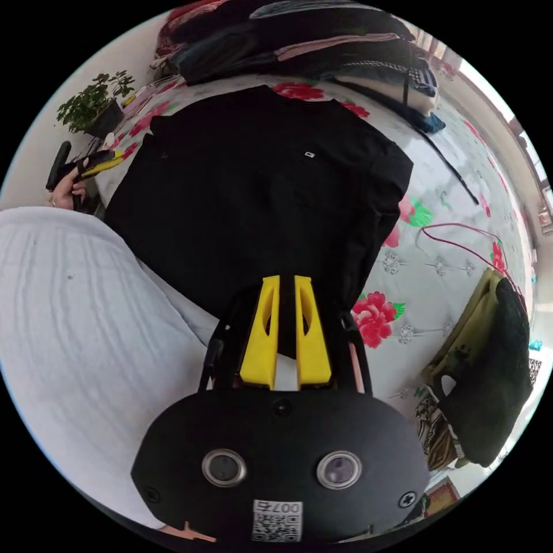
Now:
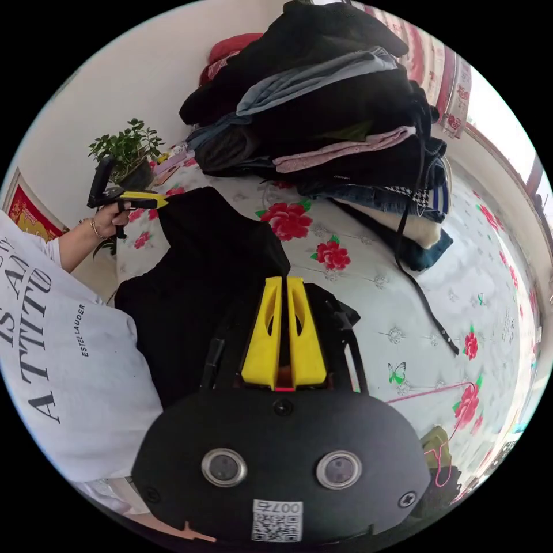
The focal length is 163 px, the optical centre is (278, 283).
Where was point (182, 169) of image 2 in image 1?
[158, 95]
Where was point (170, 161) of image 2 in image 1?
[141, 96]
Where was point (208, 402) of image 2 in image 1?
on the gripper
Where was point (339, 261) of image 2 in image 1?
[361, 113]
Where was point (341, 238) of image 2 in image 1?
[355, 101]
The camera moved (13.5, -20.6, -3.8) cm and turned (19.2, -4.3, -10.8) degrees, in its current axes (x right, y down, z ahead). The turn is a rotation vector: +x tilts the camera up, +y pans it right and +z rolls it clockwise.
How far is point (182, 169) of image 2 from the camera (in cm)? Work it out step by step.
In image 1: (158, 95)
Lens distortion: too large to triangulate
Depth by eye ≈ 63.1 cm
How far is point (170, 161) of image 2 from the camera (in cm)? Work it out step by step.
In image 1: (141, 96)
Lens distortion: too large to triangulate
Depth by eye ≈ 67.7 cm
